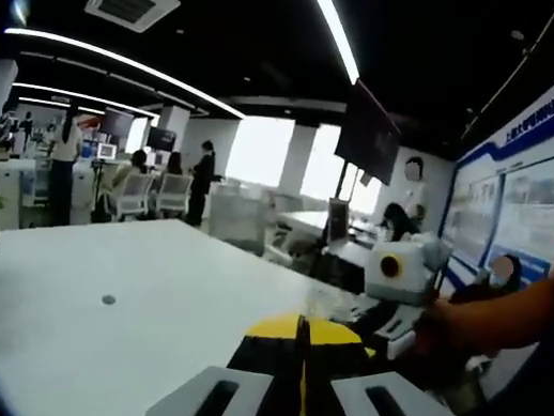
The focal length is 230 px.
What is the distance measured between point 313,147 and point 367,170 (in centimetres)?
429.3

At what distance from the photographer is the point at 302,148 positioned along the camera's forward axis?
5.209 m

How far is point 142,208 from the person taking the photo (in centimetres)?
258.3

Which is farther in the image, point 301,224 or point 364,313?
point 301,224

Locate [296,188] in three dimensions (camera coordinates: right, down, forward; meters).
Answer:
(0.455, -0.443, 5.229)

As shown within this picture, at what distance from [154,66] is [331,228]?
13.135 feet

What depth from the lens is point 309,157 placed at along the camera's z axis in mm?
5130

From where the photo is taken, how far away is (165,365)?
0.312m

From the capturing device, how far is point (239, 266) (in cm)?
87.4

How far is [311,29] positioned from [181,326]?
3.040 metres

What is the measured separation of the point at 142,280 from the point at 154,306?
13.1 centimetres

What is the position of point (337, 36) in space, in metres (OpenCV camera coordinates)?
(0.476, -1.513, 1.522)

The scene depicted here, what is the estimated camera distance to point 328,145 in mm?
4967

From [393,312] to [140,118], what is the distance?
7537 millimetres

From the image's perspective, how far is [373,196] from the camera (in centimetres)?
428.3

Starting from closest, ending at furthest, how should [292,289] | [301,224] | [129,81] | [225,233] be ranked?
[292,289]
[225,233]
[301,224]
[129,81]

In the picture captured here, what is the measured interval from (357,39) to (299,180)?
3.499 m

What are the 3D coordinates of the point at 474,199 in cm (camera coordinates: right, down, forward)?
(268.5, -12.9, 223.8)

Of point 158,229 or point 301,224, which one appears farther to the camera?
point 301,224

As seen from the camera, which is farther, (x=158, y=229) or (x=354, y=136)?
(x=158, y=229)

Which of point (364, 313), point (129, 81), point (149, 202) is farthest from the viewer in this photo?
point (129, 81)

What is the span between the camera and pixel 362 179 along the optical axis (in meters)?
1.825

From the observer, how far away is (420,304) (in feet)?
0.636
